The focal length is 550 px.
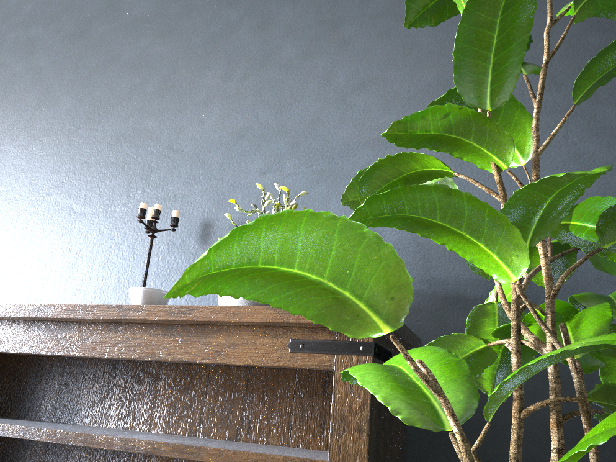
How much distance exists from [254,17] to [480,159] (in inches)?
62.0

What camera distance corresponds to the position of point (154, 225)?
1.90 meters

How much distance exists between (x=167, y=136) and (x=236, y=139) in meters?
0.32

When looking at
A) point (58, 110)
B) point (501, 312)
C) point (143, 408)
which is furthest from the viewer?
point (58, 110)

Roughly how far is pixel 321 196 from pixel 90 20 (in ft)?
5.16

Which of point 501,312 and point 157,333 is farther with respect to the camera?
point 157,333

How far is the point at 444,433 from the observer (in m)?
1.49

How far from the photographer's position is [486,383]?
965 mm

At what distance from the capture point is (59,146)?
2401 millimetres

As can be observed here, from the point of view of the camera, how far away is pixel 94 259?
212 centimetres

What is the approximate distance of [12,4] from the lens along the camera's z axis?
288cm

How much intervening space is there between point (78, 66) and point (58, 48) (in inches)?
7.8

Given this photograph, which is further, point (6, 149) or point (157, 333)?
point (6, 149)

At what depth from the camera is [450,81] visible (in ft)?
6.03

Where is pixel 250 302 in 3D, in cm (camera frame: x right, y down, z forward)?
(-15, 18, 143)

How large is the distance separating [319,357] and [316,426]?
0.43 m

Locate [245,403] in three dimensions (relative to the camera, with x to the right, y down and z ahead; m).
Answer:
(-0.19, 0.52, 1.66)

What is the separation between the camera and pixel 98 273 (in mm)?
2090

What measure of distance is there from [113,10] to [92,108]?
0.52 metres

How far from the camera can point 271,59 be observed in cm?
214

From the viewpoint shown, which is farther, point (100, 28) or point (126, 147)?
point (100, 28)

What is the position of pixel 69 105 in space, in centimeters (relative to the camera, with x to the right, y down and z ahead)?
(-107, -56, 247)

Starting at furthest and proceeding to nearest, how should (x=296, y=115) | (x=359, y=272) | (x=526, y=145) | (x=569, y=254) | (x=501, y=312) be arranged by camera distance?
(x=296, y=115), (x=569, y=254), (x=526, y=145), (x=501, y=312), (x=359, y=272)
